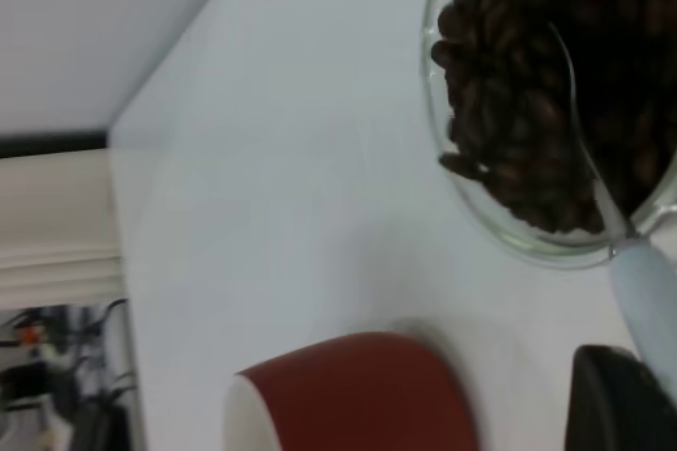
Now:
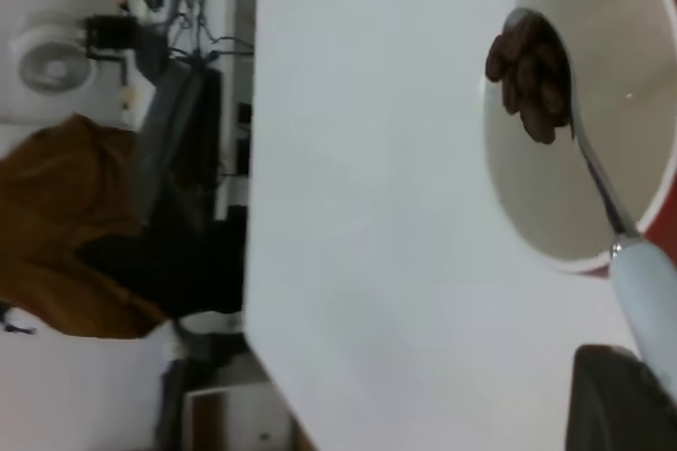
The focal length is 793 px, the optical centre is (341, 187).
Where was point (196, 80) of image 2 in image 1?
[104, 419]
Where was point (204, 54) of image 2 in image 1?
[109, 392]
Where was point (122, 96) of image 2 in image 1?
[42, 441]
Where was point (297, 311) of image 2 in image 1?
out of view
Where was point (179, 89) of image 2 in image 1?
[91, 431]
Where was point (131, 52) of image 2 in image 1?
[46, 397]
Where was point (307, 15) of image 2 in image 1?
[169, 365]
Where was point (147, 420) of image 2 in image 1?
out of view
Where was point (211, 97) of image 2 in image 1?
[119, 433]
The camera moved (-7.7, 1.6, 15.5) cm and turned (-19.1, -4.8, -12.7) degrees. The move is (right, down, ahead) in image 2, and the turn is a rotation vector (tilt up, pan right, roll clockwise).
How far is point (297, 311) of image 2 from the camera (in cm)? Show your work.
Match in image 1: out of view, so can't triangulate
Estimated depth ≈ 66.6 cm
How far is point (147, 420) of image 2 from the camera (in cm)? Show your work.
Match in image 1: out of view, so can't triangulate
Estimated depth ≈ 316.1 cm
